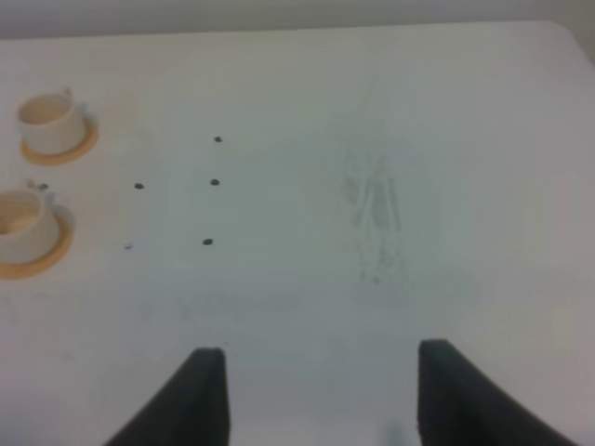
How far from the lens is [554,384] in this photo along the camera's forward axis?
0.356 metres

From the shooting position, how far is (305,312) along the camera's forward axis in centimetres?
39.8

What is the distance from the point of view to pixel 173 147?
530mm

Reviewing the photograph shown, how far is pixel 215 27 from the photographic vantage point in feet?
2.334

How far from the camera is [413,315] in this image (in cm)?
39.4

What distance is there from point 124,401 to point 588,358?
300mm

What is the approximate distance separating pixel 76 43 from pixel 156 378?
1.522ft

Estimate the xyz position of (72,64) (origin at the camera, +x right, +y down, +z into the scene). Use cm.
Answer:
(-25.0, -18.2, 63.3)

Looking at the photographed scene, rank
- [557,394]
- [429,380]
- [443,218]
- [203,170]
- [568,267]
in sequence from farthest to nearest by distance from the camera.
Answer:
[203,170] → [443,218] → [568,267] → [557,394] → [429,380]

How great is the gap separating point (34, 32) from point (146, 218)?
406 mm

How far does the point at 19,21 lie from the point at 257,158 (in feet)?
1.365

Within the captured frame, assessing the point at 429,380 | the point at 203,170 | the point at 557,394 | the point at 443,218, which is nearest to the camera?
the point at 429,380

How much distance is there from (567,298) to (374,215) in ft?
0.504

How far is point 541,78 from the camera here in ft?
1.914

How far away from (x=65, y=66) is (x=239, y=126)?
0.234m

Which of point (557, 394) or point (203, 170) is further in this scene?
point (203, 170)

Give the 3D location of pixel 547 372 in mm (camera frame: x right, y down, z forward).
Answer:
(161, 93, 362)

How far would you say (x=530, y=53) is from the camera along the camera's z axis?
61.7 centimetres

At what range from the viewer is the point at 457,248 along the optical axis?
43.4 cm

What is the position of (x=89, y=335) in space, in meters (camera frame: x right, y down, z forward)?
(-0.143, 0.076, 0.392)

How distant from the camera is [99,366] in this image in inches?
14.77

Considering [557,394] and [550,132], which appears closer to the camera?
[557,394]

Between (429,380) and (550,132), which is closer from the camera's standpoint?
(429,380)
